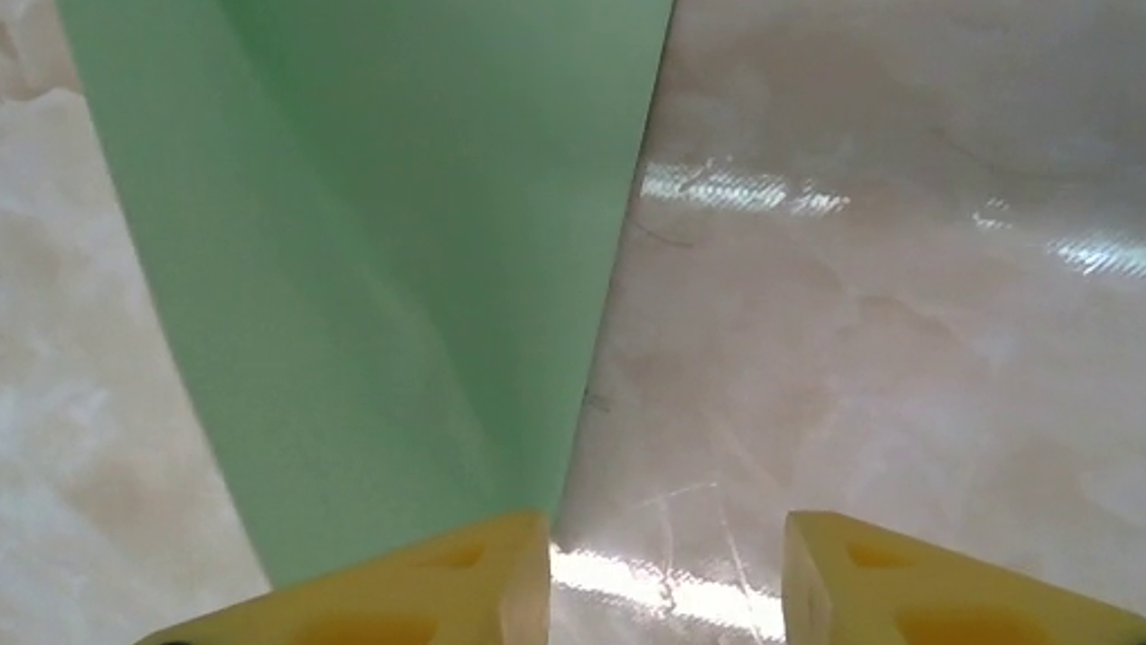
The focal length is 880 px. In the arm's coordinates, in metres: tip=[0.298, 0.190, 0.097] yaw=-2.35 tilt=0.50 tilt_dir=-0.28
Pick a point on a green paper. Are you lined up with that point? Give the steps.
Green paper: pixel (365, 32)
Going straight down, the gripper lands at: (775, 384)
Gap right in the picture ≈ -0.091 m
Gap up in the picture ≈ 0.076 m
Picture right, in the arm's axes = (cos(yaw), sin(yaw)) = (cos(-2.35), sin(-2.35)) = (-0.703, -0.711)
Picture up, in the arm's axes = (-sin(yaw), cos(yaw)) = (0.711, -0.703)
Move = gap right · picture right + gap up · picture up = -0.091 · (-0.703, -0.711) + 0.076 · (0.711, -0.703) = (0.118, 0.011) m
Target = tip + move = (0.298, 0.190) + (0.118, 0.011) = (0.416, 0.201) m
Distance to move = √(0.118² + 0.011²) = 0.119 m
Lined up (within 0.02 m)? 0.119 ≥ 0.02, so no
